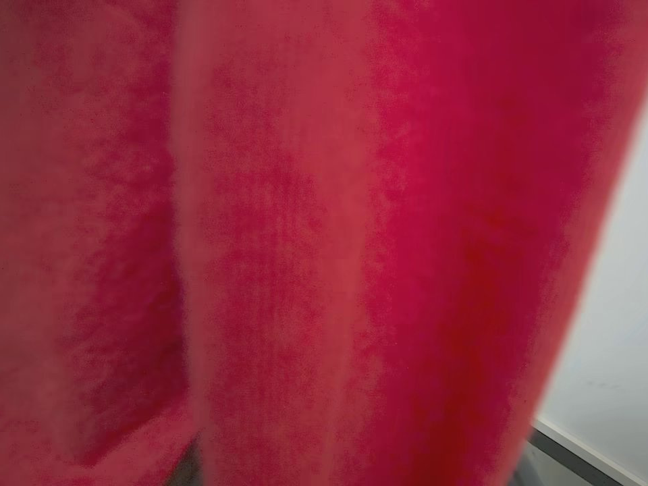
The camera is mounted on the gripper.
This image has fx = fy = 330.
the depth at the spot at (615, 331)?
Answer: 0.461 m.
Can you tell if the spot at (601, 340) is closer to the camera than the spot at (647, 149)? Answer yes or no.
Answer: No.
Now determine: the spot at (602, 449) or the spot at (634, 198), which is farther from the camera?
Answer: The spot at (602, 449).
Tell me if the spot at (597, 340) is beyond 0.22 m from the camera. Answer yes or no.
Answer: Yes.
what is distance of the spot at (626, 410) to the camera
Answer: 0.471 m.
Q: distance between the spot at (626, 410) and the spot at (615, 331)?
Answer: 0.154 m.
